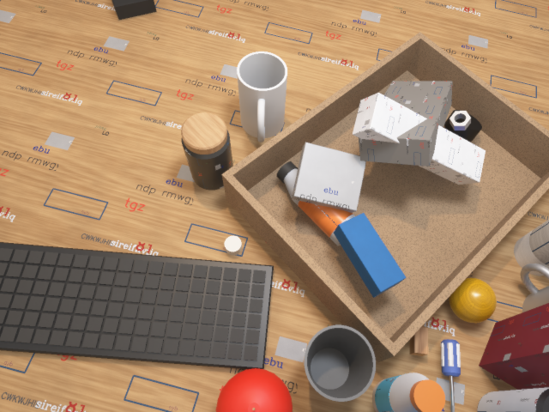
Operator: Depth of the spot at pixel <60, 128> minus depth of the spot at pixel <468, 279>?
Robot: My estimate is 0.133 meters.
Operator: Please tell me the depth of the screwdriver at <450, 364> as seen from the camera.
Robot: The screwdriver at <450, 364> sits about 0.514 meters away.
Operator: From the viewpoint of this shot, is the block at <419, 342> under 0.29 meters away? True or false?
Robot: False.
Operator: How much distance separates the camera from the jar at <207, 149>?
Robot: I'd estimate 0.536 meters.
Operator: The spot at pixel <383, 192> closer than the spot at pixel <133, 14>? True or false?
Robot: True.
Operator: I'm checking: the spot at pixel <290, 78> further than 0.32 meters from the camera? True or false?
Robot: True.
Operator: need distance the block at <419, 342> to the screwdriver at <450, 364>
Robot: Just about 0.043 meters.
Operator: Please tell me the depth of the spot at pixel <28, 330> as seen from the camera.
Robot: Looks like 0.531 meters.
